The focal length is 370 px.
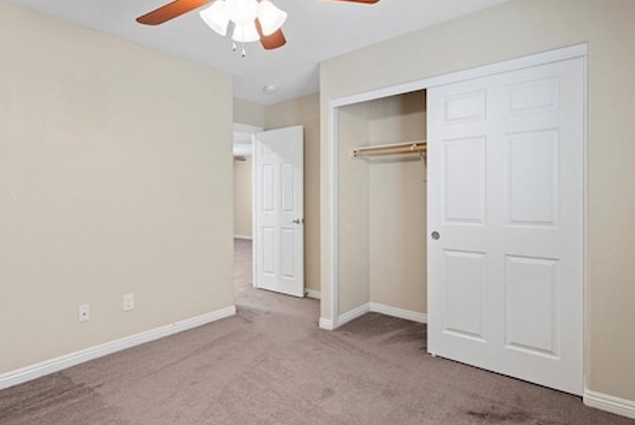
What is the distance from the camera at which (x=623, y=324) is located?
2171 millimetres

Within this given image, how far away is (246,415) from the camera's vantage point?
211 centimetres

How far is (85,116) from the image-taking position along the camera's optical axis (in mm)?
2657

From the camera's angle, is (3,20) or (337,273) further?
(337,273)

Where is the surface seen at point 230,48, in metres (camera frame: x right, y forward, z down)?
(-0.75, 3.05, -1.40)

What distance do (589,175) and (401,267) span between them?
191 cm

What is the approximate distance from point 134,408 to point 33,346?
0.95 meters

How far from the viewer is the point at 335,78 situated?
3280 millimetres

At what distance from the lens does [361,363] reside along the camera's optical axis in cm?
279

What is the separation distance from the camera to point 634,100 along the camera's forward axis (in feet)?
6.79

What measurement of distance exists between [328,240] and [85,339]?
2.08m

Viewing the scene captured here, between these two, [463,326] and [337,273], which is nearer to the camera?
[463,326]

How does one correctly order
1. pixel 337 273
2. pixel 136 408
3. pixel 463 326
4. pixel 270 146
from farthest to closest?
pixel 270 146 > pixel 337 273 > pixel 463 326 > pixel 136 408

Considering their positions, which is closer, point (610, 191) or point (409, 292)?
point (610, 191)

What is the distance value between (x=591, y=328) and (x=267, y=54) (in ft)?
9.97

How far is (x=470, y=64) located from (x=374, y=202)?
5.60ft

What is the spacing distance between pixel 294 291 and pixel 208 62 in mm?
2763

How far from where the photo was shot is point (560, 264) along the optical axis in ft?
7.82

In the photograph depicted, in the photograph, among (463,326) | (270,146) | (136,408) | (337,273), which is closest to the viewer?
(136,408)

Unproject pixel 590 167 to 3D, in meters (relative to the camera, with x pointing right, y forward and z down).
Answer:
(1.58, 2.22, -0.27)

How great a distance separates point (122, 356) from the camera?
111 inches

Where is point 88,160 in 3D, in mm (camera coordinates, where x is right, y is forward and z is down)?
(-1740, 2693, -399)

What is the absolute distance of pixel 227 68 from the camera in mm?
3550
